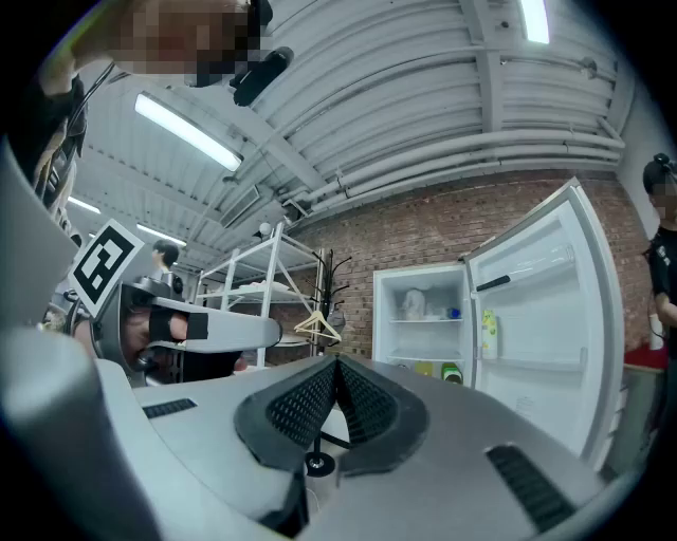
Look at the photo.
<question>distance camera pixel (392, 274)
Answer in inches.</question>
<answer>about 31.9 inches</answer>
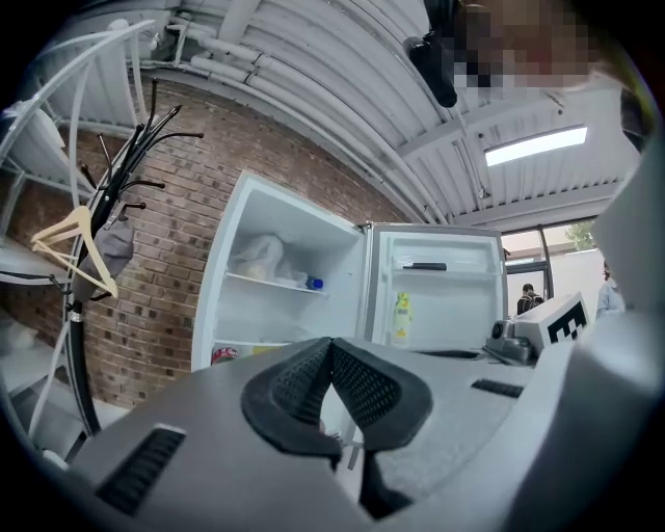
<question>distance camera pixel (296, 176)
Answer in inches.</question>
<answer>about 43.0 inches</answer>
